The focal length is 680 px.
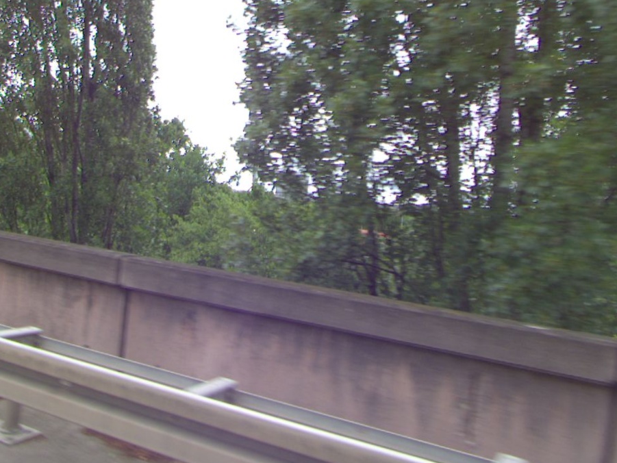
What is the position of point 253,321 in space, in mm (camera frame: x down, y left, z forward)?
(551, 357, 4283)

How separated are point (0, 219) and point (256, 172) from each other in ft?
30.7

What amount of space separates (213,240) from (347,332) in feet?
71.4

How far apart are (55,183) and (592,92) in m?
12.8

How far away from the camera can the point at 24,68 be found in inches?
482

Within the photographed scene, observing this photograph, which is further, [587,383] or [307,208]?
[307,208]

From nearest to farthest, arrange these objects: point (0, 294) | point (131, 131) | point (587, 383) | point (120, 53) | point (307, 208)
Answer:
1. point (587, 383)
2. point (0, 294)
3. point (307, 208)
4. point (120, 53)
5. point (131, 131)

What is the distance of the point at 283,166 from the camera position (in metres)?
7.58

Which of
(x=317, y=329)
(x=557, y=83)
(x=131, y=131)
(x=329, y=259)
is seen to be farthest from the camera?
(x=131, y=131)

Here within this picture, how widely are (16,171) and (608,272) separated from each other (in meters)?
11.4

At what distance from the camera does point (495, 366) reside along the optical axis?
373 centimetres

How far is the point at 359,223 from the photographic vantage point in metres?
5.78

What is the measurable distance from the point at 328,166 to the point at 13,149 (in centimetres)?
1087

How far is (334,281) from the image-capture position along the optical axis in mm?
6471

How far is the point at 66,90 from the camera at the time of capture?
1349 cm

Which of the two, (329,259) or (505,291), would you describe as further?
(329,259)

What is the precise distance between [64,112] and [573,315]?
11.2 meters

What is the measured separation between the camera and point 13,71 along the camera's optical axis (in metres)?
13.1

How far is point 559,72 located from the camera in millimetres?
4494

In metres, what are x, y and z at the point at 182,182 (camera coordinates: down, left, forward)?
(-2.40, 6.49, 34.18)

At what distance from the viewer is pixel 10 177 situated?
12.7 m

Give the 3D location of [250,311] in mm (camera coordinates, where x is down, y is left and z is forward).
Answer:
(470, 361, 4140)

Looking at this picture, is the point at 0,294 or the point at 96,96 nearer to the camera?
the point at 0,294
